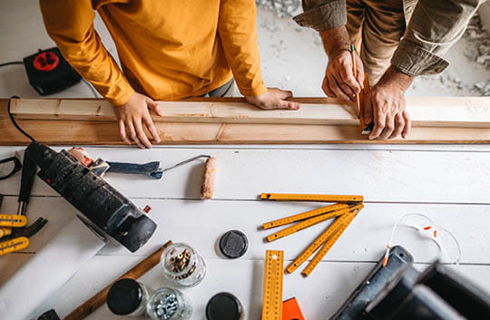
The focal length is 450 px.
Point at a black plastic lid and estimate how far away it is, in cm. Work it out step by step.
Pixel: (124, 296)
Endpoints: (111, 310), (138, 283)
Size in the image = √((138 - 111)² + (310 - 283)²) = 38 px
Actual size ≈ 6.3 cm
Depth = focal length × actual size / size in the image = 450 × 6.3 / 38 = 74.6 cm
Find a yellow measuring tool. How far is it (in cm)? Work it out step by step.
Pixel: (311, 198)
Endpoints: (260, 196), (363, 199)
Size in the image = √((363 - 260)² + (199 - 196)²) = 103 px
Actual size ≈ 19.8 cm
Depth = focal length × actual size / size in the image = 450 × 19.8 / 103 = 86.5 cm
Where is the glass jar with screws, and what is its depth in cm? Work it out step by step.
Pixel: (182, 265)
Endpoints: (164, 250), (201, 280)
Size in the image = √((201 - 164)² + (280 - 250)²) = 48 px
Actual size ≈ 8.3 cm
Depth = focal length × actual size / size in the image = 450 × 8.3 / 48 = 77.8 cm
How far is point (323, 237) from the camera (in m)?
0.841
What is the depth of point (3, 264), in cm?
84.4
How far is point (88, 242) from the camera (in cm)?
83.0
